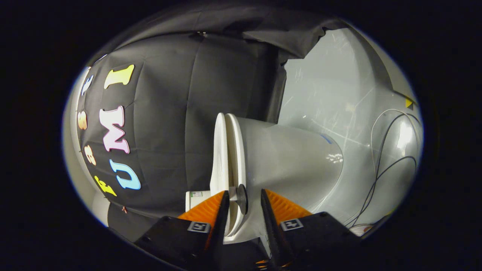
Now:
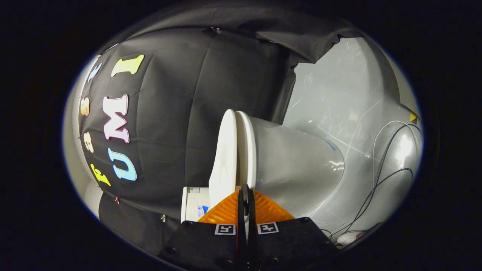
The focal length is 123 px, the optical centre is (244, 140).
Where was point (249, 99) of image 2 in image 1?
[242, 100]
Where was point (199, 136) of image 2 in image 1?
[196, 141]
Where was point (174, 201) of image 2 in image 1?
[178, 206]
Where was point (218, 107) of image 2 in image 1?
[213, 111]
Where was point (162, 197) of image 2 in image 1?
[167, 203]
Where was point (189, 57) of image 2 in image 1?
[178, 64]
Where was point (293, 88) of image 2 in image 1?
[285, 85]
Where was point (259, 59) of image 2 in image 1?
[248, 59]
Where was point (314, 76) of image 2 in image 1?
[304, 71]
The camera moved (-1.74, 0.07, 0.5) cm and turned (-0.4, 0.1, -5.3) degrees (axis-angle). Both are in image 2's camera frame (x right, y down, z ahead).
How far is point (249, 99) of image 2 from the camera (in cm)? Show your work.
Same point in image 1: (242, 100)
Lens distortion: too large to triangulate
Estimated depth ≈ 68.4 cm
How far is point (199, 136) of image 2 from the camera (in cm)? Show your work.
Same point in image 1: (196, 141)
Lens distortion: small
With the camera's turn undone = (196, 141) rotated by (0.4, -0.1, 5.3) degrees = (196, 136)
Disparity in x = 196 - 199 = -3 px, too small to triangulate
Estimated depth ≈ 69.0 cm
